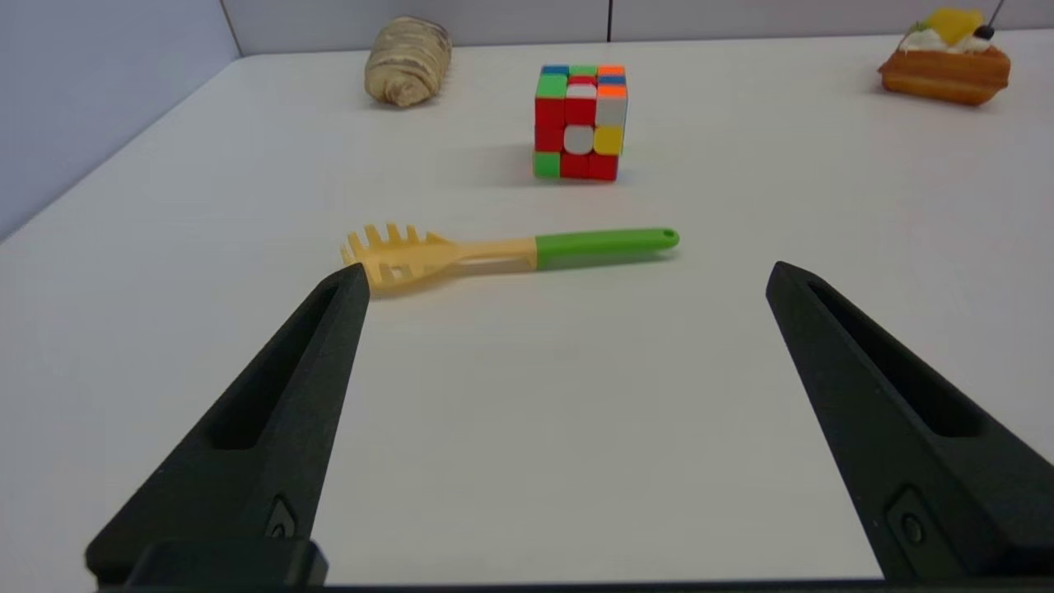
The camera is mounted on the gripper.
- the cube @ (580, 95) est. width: 55 millimeters
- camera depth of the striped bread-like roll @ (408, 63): 431 millimeters
